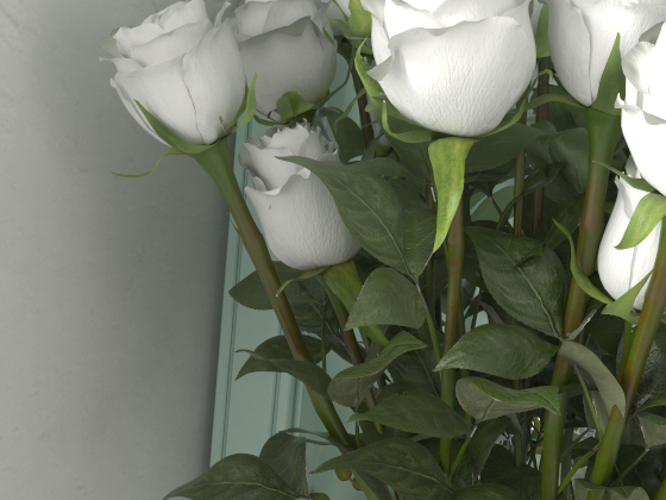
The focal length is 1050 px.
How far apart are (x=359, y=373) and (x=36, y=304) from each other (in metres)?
0.17

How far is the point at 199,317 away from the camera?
66 centimetres

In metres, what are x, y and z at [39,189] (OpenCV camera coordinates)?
(-0.14, -0.03, 0.49)

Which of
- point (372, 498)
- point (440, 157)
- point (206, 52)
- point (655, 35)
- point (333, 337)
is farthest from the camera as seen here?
point (333, 337)

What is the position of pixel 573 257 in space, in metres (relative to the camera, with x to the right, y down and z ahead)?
(0.09, 0.00, 0.41)

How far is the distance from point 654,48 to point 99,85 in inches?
11.3

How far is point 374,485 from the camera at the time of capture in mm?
487

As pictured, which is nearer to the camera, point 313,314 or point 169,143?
point 169,143

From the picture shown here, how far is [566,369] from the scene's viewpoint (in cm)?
44

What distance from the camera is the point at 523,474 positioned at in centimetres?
49

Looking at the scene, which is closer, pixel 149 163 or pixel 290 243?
pixel 290 243

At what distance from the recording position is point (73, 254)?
20.4 inches

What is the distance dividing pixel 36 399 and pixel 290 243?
0.52 ft

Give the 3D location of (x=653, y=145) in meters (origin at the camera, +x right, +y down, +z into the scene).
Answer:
(0.10, -0.03, 0.33)

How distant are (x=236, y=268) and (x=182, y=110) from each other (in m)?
0.26

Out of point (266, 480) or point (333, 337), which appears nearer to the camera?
point (266, 480)

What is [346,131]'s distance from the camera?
54cm

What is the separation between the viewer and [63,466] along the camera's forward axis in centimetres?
54

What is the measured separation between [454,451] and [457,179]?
0.16 meters

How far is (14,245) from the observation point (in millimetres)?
474

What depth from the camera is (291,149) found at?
17.6 inches

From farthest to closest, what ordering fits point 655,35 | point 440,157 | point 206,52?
point 206,52, point 440,157, point 655,35

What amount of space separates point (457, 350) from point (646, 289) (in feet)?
0.24
